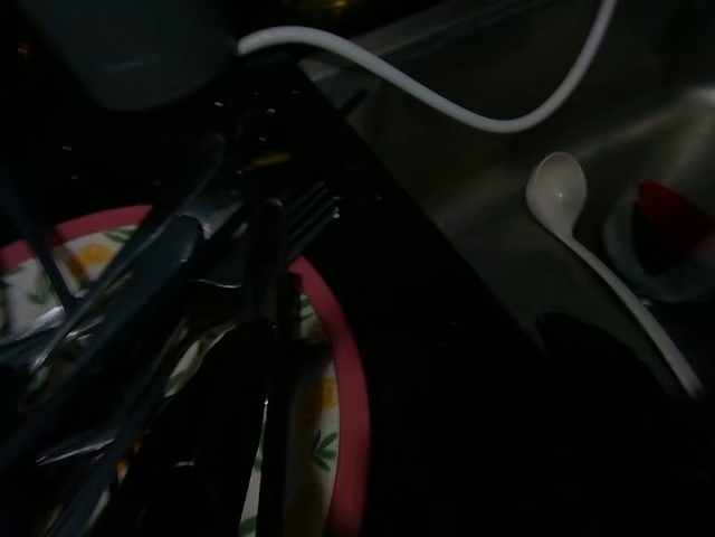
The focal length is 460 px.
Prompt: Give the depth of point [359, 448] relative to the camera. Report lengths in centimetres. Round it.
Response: 13 cm

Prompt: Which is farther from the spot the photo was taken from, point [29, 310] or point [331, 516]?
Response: Point [29, 310]

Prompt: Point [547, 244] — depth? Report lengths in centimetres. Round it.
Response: 42 cm

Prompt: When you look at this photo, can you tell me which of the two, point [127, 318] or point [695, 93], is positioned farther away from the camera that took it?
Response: Point [695, 93]

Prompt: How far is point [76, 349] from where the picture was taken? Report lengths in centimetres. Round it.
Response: 14 cm

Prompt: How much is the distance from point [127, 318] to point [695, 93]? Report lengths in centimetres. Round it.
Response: 60 cm

